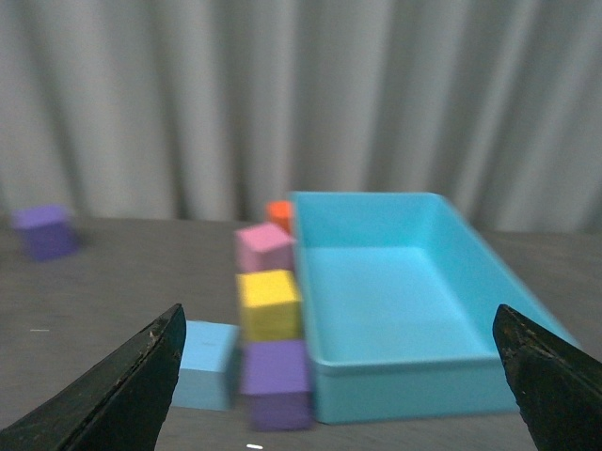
- Which is the more faraway one, the plain blue block seen at x=205, y=376 or the yellow block seen at x=269, y=302?
- The yellow block
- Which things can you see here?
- There is an open bin, several coloured blocks, a curtain and two dark gripper fingers on a dark surface.
- From where the camera is, is the purple block seen at x=276, y=380 the more distant one compared to the surface at x=177, y=279? True or false?
- False
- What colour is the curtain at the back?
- Grey
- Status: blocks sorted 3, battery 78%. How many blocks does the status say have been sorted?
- The status says 3 blocks have been sorted.
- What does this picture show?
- A gripper's two dark fingers reach over a dark surface holding an open bin and several small blocks, with a curtain behind.
